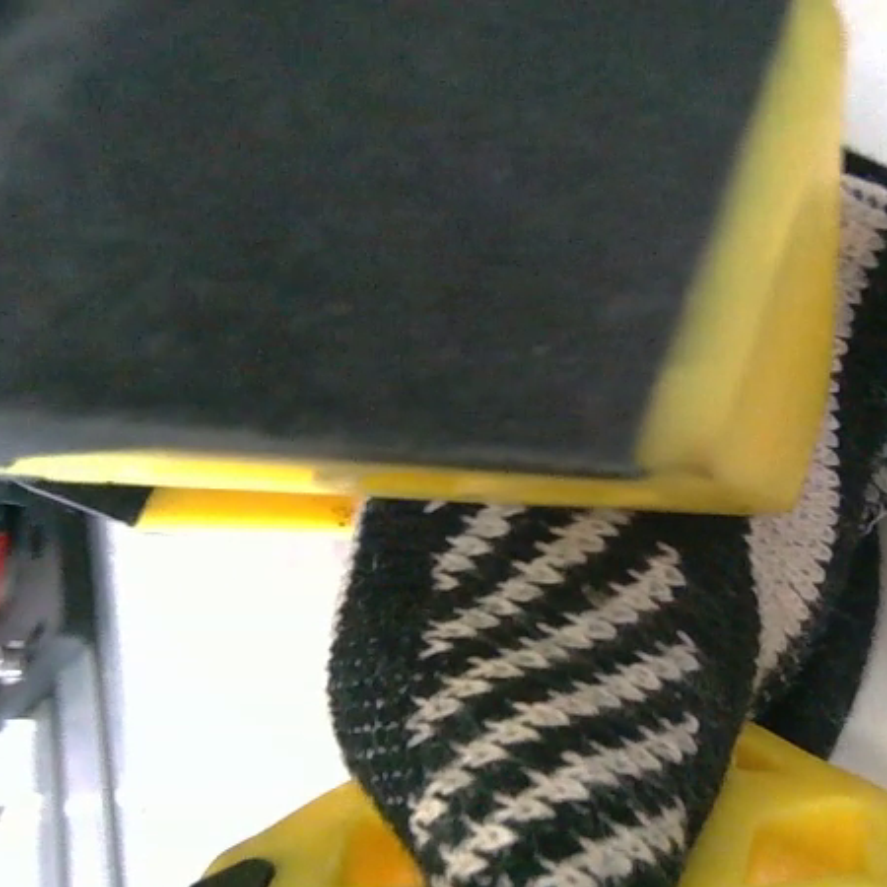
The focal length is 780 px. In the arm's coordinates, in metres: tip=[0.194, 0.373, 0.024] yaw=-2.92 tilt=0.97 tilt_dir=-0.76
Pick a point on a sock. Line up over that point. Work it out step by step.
Sock: at (548, 675)
Spot straight below the gripper: (645, 767)
Offset right in the image: about 0.023 m (measured parallel to the ground, though from here the point appears left of the landing spot)
Offset up in the image: about 0.009 m
Image right, in the arm's axes = (cos(yaw), sin(yaw)) = (cos(-2.92), sin(-2.92)) = (-0.976, -0.220)
Image up, in the arm's axes = (-sin(yaw), cos(yaw)) = (0.220, -0.976)
Move = offset right * image right + offset up * image up = 0.023 * (-0.976, -0.220) + 0.009 * (0.220, -0.976) = (-0.020, -0.014) m
Target = tip + move = (0.194, 0.373) + (-0.020, -0.014) = (0.174, 0.359) m
Length of the move = sqrt((-0.020)^2 + (-0.014)^2) = 0.024 m
Lined up to begin with (within 0.02 m)? 0.024 >= 0.02, so no
